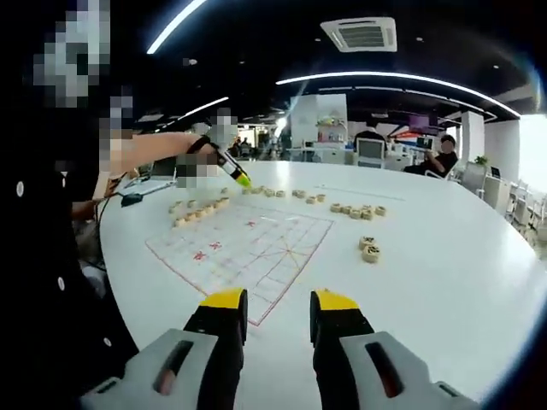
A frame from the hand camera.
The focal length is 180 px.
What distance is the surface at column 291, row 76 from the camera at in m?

3.44 metres

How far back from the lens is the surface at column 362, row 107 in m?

4.59 metres

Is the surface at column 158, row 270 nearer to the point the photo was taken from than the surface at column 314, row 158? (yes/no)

yes

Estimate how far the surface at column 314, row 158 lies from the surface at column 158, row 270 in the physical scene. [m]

4.23 metres

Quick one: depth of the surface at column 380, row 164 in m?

2.34 metres

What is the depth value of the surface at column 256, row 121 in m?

5.11 metres

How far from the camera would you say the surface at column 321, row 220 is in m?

0.34 metres

